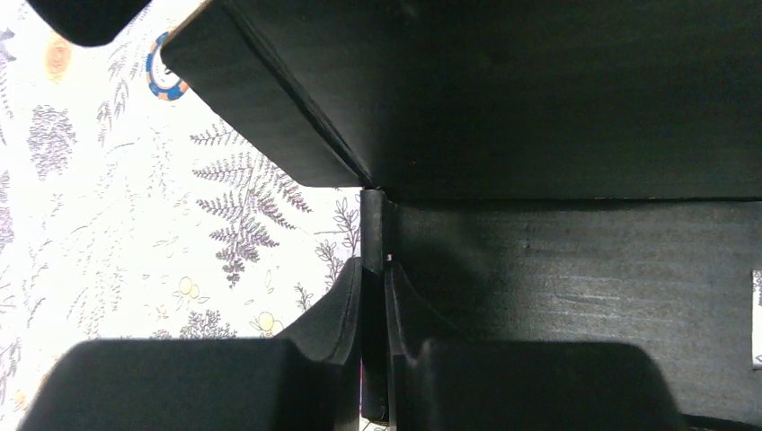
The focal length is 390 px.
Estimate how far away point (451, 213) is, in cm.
14.2
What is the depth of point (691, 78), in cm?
6.5
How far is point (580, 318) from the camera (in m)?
0.128
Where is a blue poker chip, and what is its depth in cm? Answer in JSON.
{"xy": [167, 87], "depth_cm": 22.5}
